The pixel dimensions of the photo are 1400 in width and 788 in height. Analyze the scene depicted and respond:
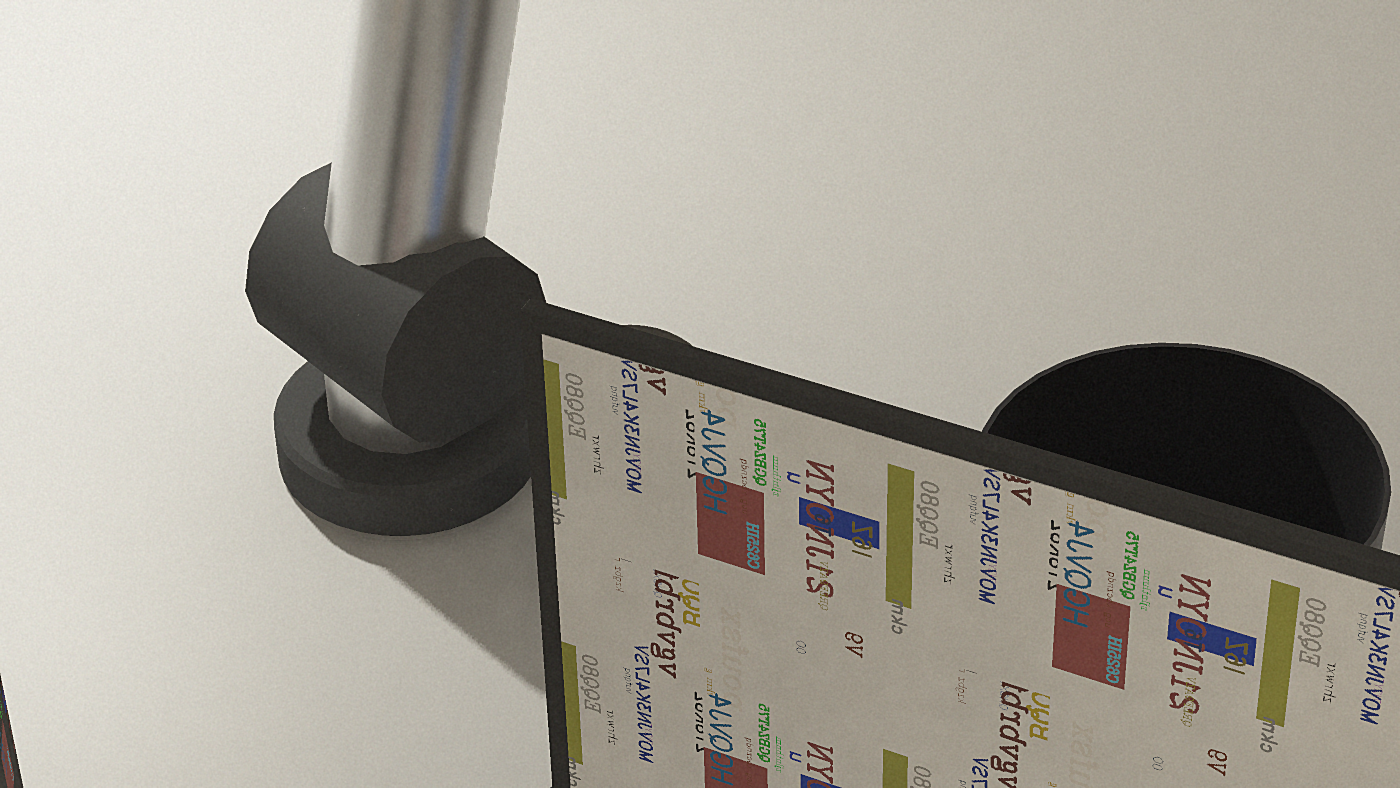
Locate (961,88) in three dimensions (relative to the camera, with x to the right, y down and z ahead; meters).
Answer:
(0.160, -0.187, 2.167)

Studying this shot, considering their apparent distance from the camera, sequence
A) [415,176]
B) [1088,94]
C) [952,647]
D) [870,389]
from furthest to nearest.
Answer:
[1088,94] → [870,389] → [415,176] → [952,647]

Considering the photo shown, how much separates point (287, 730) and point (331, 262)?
239 mm

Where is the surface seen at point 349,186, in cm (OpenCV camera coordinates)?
(-17.6, -10.4, 178.0)

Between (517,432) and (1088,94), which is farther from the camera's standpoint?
(1088,94)

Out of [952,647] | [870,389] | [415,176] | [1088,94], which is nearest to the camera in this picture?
[952,647]

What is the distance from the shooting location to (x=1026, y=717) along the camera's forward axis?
1.298m

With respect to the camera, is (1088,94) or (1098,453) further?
(1088,94)

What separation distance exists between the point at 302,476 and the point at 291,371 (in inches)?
4.91

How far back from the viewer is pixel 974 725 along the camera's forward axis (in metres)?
1.314

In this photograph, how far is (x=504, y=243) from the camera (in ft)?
6.741

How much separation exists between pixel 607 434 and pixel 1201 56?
3.173ft

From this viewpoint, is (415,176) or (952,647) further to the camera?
(415,176)

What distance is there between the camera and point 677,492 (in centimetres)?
131.3

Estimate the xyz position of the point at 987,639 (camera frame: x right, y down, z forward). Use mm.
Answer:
(104, 89, 1284)

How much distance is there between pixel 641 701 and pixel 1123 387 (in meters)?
0.486

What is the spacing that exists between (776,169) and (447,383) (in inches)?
14.36

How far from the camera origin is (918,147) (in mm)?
2120

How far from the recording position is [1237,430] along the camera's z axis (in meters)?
1.806

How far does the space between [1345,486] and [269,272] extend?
1.832ft

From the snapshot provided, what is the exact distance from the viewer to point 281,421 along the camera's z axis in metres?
1.879

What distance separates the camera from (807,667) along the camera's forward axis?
133.7cm

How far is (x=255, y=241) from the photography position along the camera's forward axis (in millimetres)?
1837
